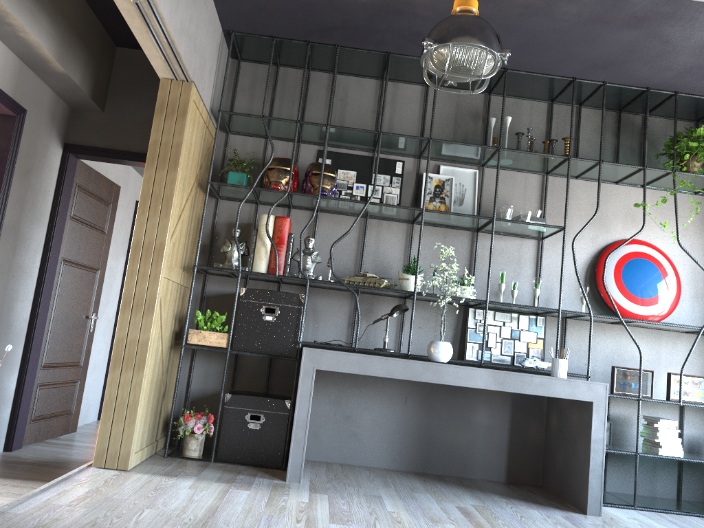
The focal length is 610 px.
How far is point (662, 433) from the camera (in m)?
4.720
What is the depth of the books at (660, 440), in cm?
471.8
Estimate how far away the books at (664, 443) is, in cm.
470.6
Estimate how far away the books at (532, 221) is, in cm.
506.8
